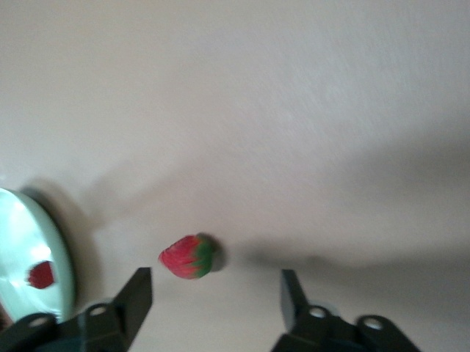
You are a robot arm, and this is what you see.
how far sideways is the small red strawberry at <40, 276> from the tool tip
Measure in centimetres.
Left: 21.3 centimetres

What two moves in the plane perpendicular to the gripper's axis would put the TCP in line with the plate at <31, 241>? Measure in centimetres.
Left: 25.0 centimetres / down: 4.6 centimetres

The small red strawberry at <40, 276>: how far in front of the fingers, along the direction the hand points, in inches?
6.0 inches

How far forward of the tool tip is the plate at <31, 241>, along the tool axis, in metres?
0.196 metres

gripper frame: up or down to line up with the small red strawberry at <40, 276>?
Down

